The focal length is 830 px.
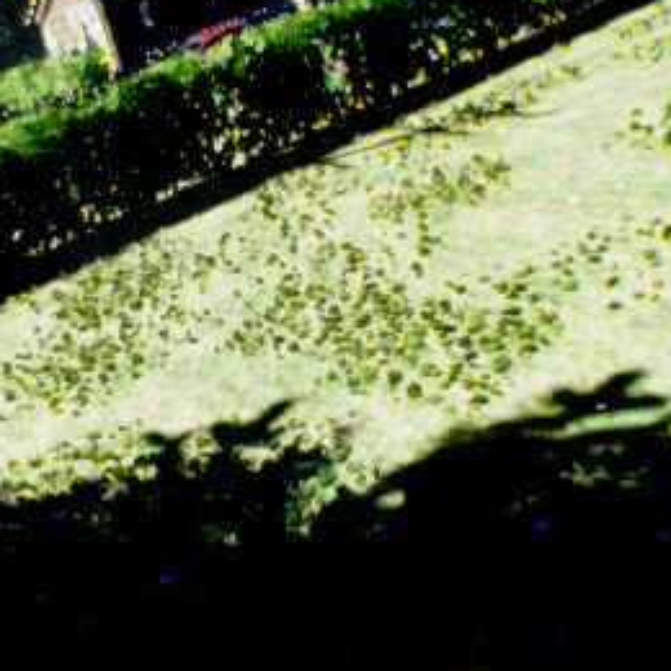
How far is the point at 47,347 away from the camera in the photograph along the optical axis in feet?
28.9

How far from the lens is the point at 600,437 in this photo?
5030mm

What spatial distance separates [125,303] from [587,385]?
564cm

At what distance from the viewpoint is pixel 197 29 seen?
47857mm

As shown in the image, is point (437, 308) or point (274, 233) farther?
point (274, 233)

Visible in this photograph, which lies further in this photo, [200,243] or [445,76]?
[445,76]

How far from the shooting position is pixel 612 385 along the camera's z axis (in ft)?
18.0

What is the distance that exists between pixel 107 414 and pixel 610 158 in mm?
6057

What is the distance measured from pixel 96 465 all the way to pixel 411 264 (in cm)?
357

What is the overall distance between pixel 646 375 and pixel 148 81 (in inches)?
394

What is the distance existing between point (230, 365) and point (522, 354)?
247 cm

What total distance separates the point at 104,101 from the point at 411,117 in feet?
16.8

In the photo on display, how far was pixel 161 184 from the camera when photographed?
13.0 m

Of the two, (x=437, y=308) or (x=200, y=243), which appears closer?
(x=437, y=308)

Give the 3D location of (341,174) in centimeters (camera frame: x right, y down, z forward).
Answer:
(3, -233, 1209)

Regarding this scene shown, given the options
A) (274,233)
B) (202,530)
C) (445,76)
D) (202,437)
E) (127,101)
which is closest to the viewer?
(202,530)

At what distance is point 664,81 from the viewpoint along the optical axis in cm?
1174

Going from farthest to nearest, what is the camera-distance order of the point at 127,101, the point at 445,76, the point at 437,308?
the point at 445,76, the point at 127,101, the point at 437,308

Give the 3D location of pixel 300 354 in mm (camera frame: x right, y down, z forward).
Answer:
(-319, 161, 6909)

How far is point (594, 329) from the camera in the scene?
619 cm

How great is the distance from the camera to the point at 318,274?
8567mm

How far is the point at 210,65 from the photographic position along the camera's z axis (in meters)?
13.7

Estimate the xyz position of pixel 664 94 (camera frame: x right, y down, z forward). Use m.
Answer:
(4.02, -3.03, 11.18)
